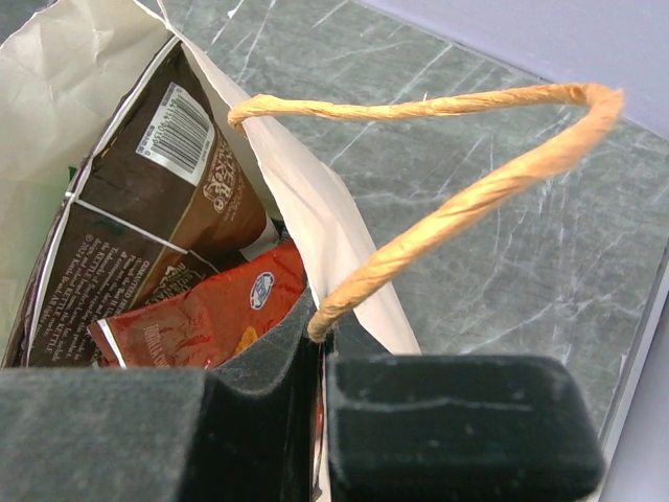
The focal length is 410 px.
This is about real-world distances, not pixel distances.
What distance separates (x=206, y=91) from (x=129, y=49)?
0.040 meters

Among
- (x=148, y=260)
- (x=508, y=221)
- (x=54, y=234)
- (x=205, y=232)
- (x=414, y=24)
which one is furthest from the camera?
(x=414, y=24)

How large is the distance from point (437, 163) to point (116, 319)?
15.44 inches

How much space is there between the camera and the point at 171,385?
33 mm

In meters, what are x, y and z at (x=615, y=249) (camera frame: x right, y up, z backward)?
(0.311, -0.002, -0.464)

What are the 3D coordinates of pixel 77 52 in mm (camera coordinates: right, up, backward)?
(-125, 92, -192)

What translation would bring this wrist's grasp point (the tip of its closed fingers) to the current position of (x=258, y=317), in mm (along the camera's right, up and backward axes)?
(-47, -25, -96)

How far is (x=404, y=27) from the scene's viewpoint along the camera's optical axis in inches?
20.90

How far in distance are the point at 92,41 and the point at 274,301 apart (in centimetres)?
16.4

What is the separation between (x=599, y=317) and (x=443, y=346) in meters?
0.176

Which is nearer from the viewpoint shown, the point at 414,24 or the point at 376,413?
the point at 376,413

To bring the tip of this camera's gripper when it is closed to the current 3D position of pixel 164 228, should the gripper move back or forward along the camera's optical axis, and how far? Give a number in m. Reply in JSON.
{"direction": "forward", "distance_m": 0.065}

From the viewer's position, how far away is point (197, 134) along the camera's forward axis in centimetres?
22.3

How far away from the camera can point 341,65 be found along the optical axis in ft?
1.699

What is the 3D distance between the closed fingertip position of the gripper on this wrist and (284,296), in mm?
120

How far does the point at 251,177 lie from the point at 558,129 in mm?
402

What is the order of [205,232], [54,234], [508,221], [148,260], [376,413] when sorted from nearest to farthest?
[376,413] → [54,234] → [148,260] → [205,232] → [508,221]

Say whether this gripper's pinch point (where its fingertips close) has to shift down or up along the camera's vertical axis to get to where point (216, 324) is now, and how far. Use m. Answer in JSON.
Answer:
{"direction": "down", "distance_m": 0.024}

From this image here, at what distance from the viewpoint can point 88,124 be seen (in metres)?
0.212

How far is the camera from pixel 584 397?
0.427 meters

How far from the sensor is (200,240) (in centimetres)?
24.0

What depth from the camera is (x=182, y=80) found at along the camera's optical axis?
0.208m

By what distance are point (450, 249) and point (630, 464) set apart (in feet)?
0.933

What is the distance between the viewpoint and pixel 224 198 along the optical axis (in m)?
0.252

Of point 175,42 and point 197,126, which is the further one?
point 197,126

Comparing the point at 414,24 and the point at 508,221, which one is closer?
the point at 508,221

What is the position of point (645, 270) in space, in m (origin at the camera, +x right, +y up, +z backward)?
(0.342, -0.025, -0.458)
